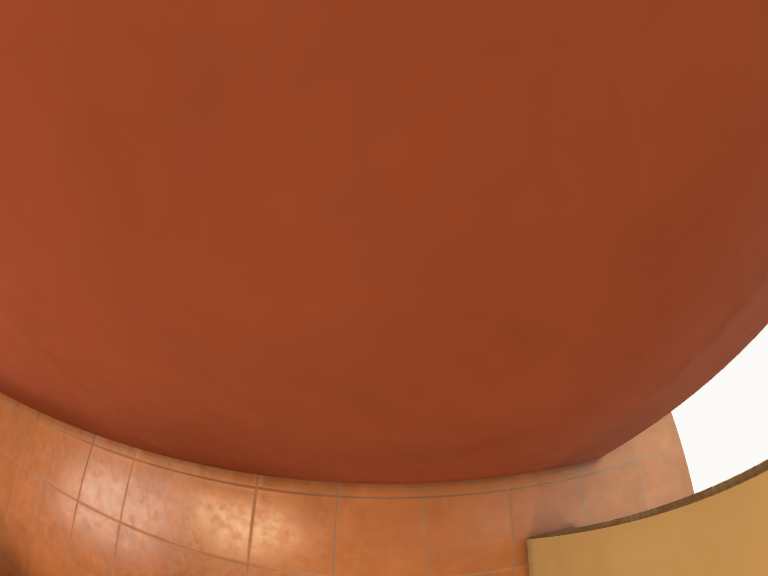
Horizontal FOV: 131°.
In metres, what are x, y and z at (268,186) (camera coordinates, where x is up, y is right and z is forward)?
(0.072, -0.082, 0.221)

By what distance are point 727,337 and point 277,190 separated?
76.0 centimetres

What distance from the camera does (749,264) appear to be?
25.7 cm

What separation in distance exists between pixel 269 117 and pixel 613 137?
0.233m

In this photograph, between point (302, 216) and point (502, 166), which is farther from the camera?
point (302, 216)

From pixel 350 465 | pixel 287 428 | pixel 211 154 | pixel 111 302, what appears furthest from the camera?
pixel 350 465

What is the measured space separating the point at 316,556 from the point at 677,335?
115.5cm

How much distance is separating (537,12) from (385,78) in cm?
9.9

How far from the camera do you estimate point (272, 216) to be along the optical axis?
0.787 feet

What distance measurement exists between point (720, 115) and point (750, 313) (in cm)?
46.7

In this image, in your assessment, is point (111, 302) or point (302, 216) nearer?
point (302, 216)

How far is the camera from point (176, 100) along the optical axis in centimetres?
16.6

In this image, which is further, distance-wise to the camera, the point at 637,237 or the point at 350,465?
the point at 350,465

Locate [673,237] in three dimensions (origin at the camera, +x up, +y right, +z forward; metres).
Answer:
(0.049, 0.284, 0.240)

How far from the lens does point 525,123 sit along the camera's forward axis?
183 mm

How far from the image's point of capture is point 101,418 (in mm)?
775

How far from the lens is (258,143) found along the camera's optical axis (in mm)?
196

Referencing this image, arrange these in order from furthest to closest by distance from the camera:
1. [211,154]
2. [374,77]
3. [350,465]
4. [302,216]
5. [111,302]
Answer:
1. [350,465]
2. [111,302]
3. [302,216]
4. [211,154]
5. [374,77]

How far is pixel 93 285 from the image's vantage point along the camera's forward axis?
29.8 centimetres

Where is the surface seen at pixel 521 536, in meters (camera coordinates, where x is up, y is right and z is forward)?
(-0.848, 0.469, 0.857)

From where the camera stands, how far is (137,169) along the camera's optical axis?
200 mm

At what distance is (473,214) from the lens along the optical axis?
0.238m

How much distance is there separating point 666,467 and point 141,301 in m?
1.761
